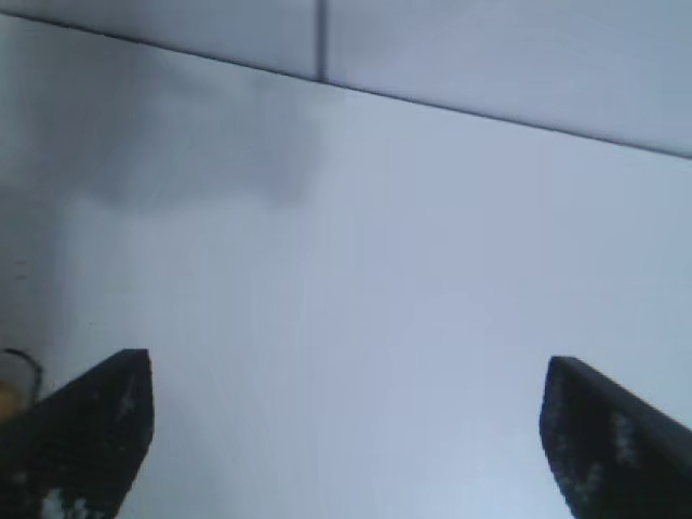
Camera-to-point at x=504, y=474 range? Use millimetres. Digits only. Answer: 288
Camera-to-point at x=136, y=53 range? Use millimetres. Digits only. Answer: 313
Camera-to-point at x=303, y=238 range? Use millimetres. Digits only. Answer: 297
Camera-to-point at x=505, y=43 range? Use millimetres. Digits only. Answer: 294
